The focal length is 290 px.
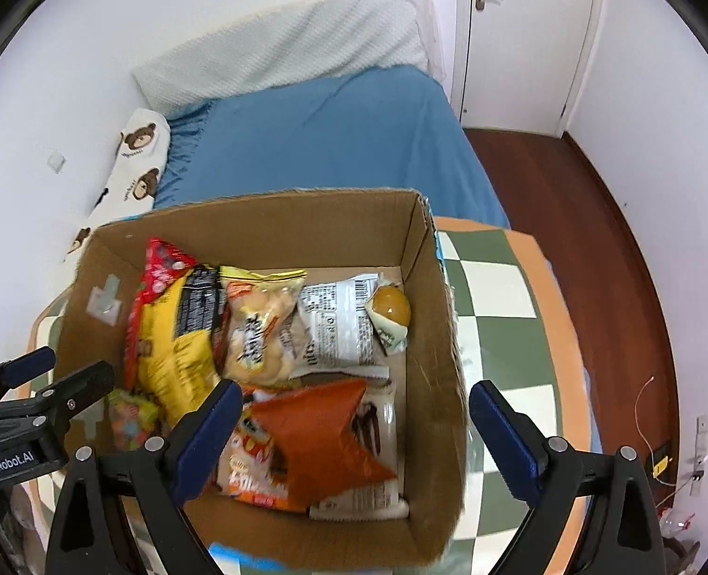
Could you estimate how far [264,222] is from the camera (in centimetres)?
22.0

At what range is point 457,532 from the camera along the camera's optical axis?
0.180 metres

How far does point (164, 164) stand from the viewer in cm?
98.3

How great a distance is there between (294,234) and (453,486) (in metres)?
0.217

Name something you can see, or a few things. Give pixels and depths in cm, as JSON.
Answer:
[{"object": "orange packet", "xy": [314, 433], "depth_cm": 16.1}]

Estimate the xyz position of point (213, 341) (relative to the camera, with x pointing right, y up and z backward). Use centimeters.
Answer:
(-12.5, -4.7, -23.0)

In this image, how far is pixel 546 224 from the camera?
122.7cm

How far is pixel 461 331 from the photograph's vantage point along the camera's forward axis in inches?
10.05

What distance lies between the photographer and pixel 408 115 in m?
0.896

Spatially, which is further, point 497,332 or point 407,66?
point 407,66

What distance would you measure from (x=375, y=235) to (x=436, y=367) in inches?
4.70

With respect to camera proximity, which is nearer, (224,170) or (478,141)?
(224,170)

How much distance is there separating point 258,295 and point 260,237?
0.051 m

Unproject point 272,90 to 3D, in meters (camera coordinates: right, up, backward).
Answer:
(-0.394, 0.966, -1.126)

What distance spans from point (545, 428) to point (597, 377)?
1.148m

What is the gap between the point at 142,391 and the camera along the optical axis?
0.215 m

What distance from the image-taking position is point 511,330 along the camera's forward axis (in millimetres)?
255

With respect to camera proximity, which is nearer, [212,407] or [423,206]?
[212,407]
